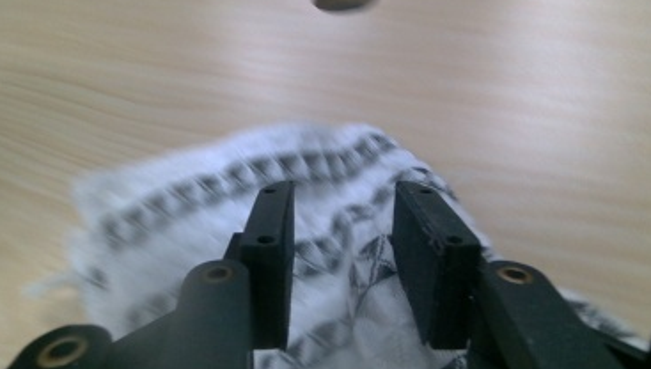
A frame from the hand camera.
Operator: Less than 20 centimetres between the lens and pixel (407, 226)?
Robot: yes
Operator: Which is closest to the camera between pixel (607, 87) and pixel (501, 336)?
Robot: pixel (501, 336)
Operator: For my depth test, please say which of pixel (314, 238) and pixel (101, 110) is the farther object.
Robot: pixel (101, 110)
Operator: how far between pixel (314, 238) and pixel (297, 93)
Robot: 11.1 centimetres
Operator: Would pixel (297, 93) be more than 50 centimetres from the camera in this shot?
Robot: no
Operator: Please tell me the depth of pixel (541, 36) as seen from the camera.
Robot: 23.5 centimetres
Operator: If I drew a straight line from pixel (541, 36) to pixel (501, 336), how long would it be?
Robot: 23.1 centimetres
